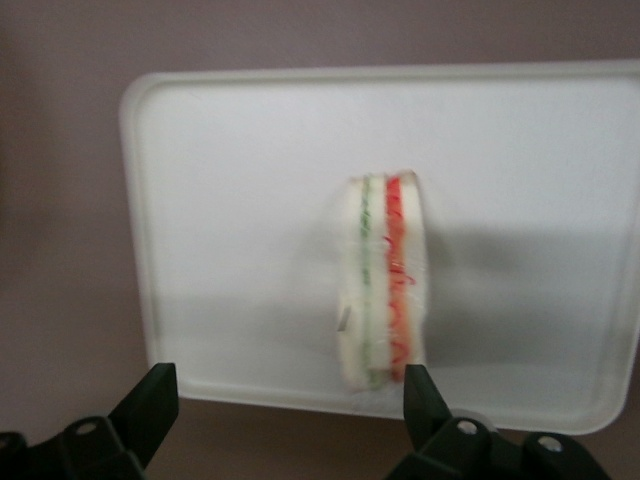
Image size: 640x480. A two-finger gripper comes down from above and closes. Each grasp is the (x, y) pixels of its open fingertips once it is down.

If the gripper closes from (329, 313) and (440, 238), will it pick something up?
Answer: No

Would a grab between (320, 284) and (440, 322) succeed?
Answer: Yes

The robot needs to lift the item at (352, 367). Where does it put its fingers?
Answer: [[325, 280], [442, 285]]

